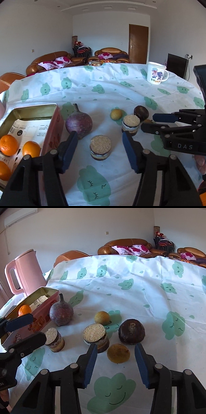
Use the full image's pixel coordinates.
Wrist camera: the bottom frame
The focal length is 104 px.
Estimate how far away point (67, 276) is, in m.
0.399
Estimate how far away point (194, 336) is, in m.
0.140
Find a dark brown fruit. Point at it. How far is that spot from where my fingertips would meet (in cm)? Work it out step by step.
Where the fingertips would meet: pixel (116, 347), depth ≈ 12.9 cm
Dark brown fruit: pixel (131, 331), depth ≈ 14.3 cm
Ahead = object depth - fingertip depth = 14.3 - 12.9 = 1.4 cm
Right of the fingertips ≈ 2.2 cm
Down from the fingertips ≈ -1.9 cm
Total distance = sqrt(ahead^2 + right^2 + down^2) = sqrt(1.4^2 + 2.2^2 + (-1.9)^2) = 3.2 cm
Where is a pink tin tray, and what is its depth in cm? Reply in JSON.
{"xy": [34, 321], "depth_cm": 17.5}
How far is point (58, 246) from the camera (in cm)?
163.1
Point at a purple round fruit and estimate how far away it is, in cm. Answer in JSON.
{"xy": [61, 313], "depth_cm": 17.2}
